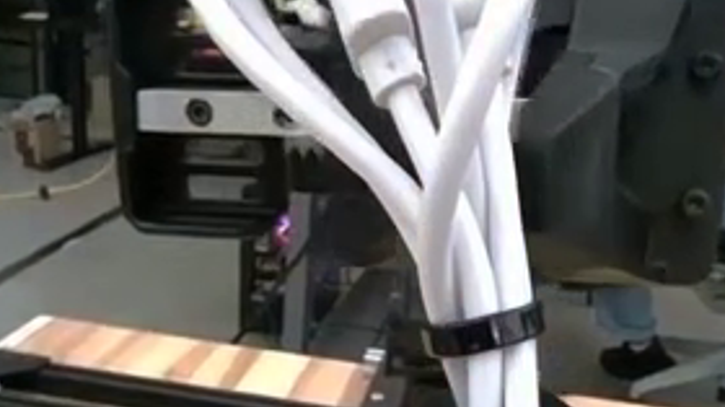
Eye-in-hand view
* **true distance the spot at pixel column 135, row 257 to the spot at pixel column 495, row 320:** 132.6 inches.
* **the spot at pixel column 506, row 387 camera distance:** 3.5 inches.
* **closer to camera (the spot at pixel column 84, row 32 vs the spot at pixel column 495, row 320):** The spot at pixel column 495, row 320.
